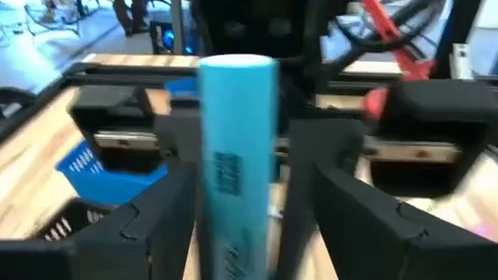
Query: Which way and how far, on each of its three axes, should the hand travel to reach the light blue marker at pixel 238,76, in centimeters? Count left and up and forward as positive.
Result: 0.7, 3.9, -2.2
